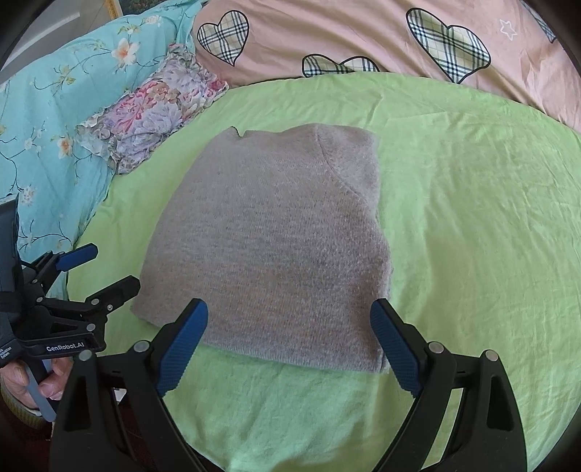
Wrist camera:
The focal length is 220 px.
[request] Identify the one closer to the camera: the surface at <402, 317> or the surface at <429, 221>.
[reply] The surface at <402, 317>
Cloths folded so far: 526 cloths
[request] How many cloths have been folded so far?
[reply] 526 cloths
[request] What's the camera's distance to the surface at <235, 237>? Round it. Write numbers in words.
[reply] Eighteen centimetres
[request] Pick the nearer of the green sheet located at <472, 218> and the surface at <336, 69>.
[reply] The green sheet located at <472, 218>
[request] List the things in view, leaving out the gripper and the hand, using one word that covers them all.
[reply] Fabrics
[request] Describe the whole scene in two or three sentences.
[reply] A grey piece of cloth lies spread out on a light green sheet. Behind it is pink material with checked hearts, and to the left are a turquoise floral cover and a bunched-up flowery cloth. A black gripper with blue-lined fingers reaches in from the bottom, and part of a hand shows at the lower left.
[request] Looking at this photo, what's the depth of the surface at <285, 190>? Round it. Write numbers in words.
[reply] Nineteen centimetres
